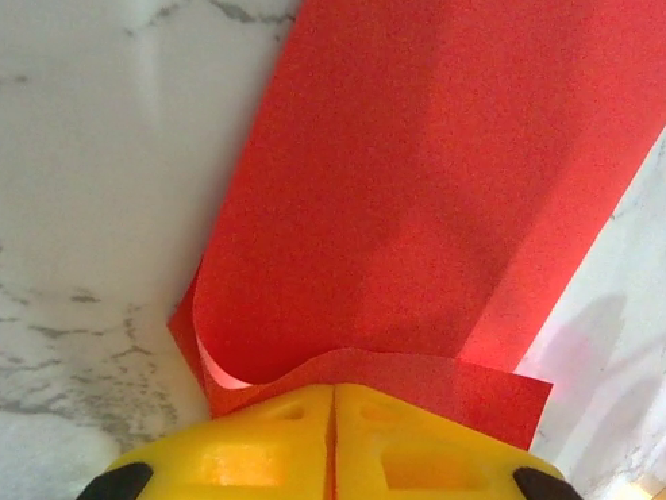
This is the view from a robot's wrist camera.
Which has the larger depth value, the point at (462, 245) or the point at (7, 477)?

point at (462, 245)

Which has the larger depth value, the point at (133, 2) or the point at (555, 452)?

point at (555, 452)

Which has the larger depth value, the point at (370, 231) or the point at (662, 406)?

point at (662, 406)

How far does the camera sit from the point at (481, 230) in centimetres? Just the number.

9.7

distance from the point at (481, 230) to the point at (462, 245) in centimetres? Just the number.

0.5

